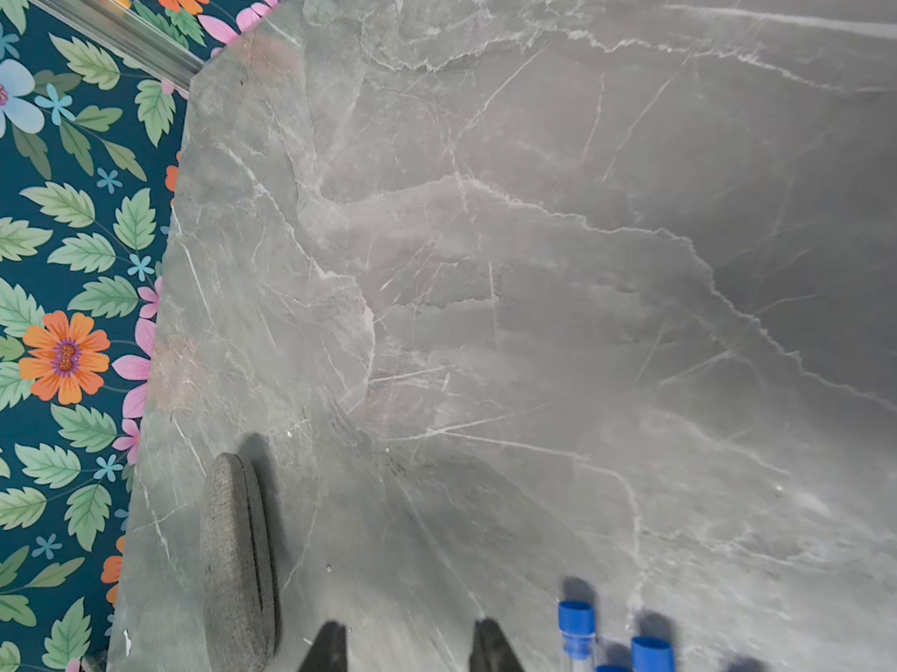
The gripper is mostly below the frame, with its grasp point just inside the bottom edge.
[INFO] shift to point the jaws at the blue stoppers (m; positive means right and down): 0.102, 0.088
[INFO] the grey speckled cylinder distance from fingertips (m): 0.283
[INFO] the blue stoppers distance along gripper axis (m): 0.058
